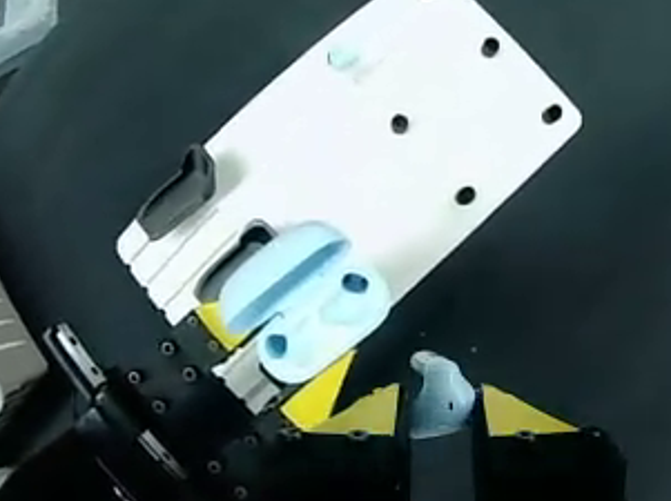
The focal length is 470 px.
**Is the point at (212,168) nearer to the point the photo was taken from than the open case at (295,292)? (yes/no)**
No

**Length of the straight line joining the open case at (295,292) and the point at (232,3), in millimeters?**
250 millimeters

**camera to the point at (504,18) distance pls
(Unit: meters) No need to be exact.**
0.28 meters

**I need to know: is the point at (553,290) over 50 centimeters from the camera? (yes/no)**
No

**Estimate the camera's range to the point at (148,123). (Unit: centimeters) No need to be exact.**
31 centimeters

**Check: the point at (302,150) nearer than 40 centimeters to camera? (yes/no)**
Yes

